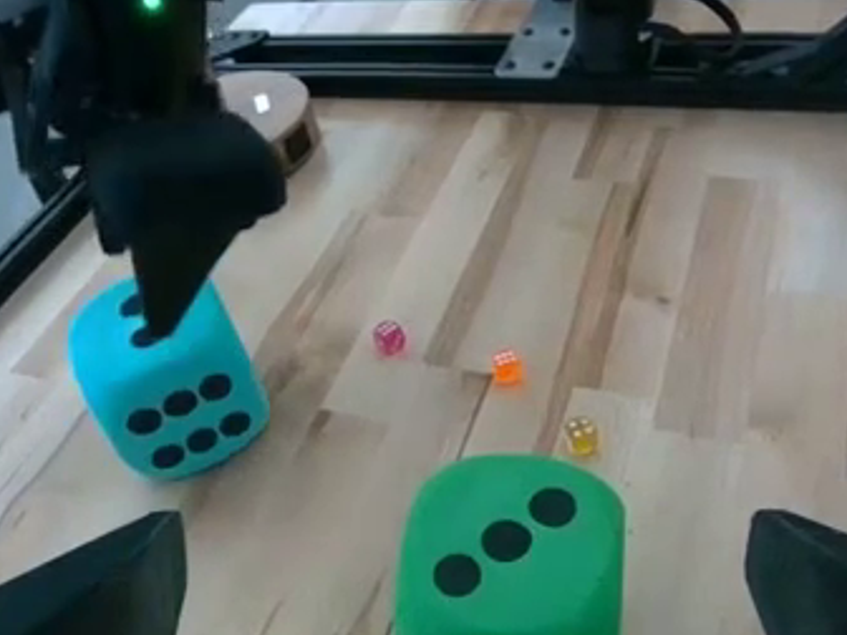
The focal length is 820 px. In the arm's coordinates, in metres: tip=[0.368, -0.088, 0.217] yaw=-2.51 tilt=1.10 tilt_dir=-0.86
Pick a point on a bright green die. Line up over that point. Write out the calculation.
Bright green die: pixel (518, 520)
Spot straight below the gripper: below the picture
Offset right in the picture ≈ 0.007 m
Offset up in the picture ≈ 0.105 m
Picture right, in the arm's axes = (cos(yaw), sin(yaw)) = (cos(-2.51), sin(-2.51)) = (-0.807, -0.590)
Picture up, in the arm's axes = (-sin(yaw), cos(yaw)) = (0.590, -0.807)
Move = offset right × picture right + offset up × picture up = 0.007 × (-0.807, -0.590) + 0.105 × (0.590, -0.807) = (0.056, -0.089) m
Goal = tip + move = (0.368, -0.088) + (0.056, -0.089) = (0.424, -0.177) m
Distance to move = √(0.056² + (-0.089)²) = 0.105 m
Lined up to begin with (within 0.02 m)? 0.105 ≥ 0.02, so no
